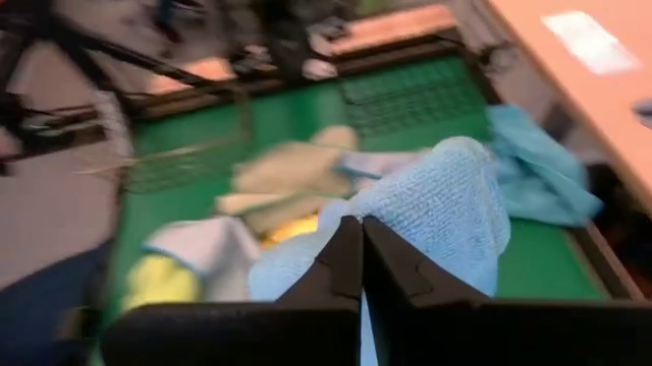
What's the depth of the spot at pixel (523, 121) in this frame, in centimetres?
55.1
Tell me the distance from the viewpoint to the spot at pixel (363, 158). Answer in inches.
22.5
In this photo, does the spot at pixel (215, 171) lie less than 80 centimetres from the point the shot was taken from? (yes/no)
Yes
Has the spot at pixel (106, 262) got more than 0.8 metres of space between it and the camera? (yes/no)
No
